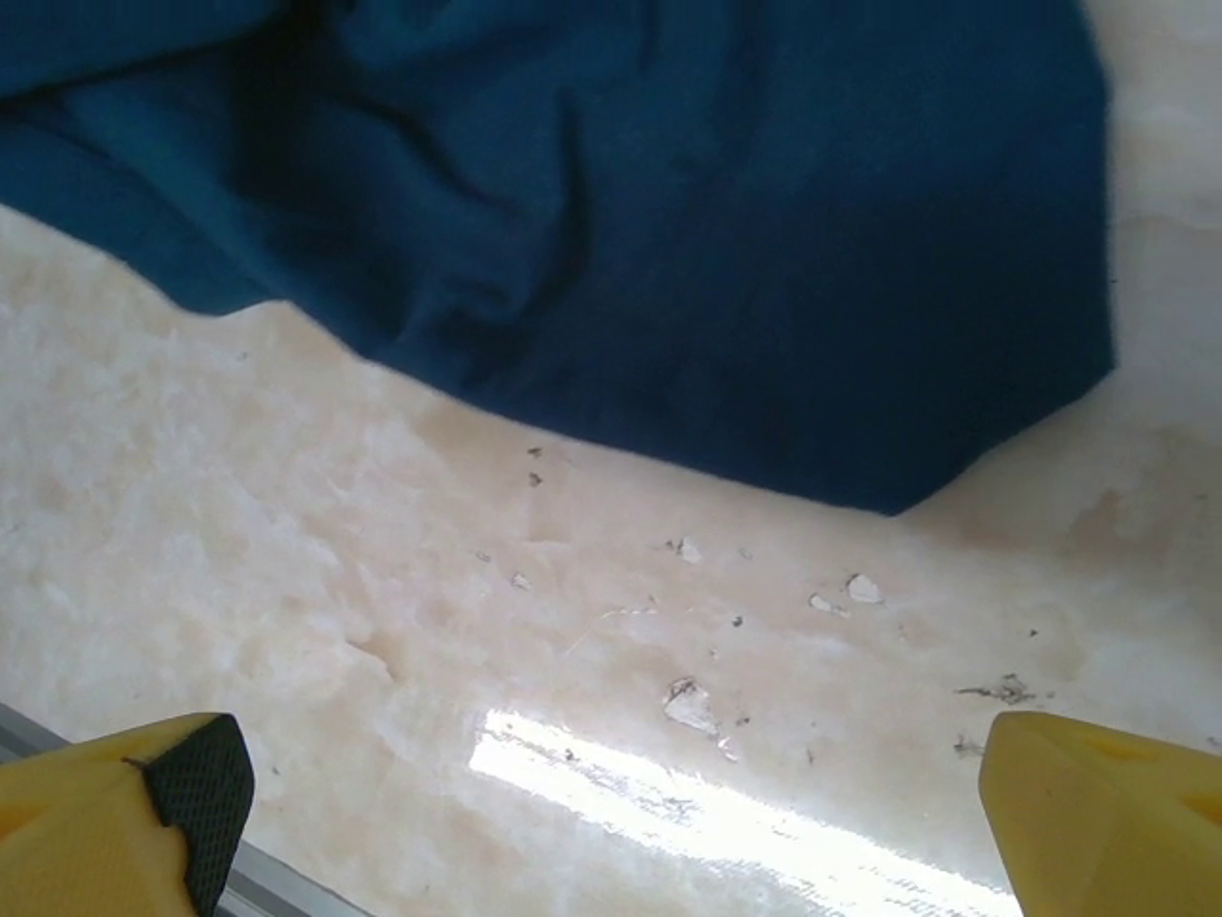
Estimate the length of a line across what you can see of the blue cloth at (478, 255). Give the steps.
Real size ≈ 25.3 cm
Edge pixels: (121, 255), (1104, 255)
Size in the image = 1104 − 121 = 983 px
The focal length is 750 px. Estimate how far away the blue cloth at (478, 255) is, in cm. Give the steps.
Depth = focal length × real size ÷ size in the image = 750 × 25.3 ÷ 983 = 19.3 cm
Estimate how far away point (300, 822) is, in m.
0.261
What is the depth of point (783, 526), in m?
0.200
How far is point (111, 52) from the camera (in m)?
0.183
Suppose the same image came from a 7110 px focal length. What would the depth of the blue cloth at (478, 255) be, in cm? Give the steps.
Depth = focal length × real size ÷ size in the image = 7110 × 25.3 ÷ 983 = 183.0 cm
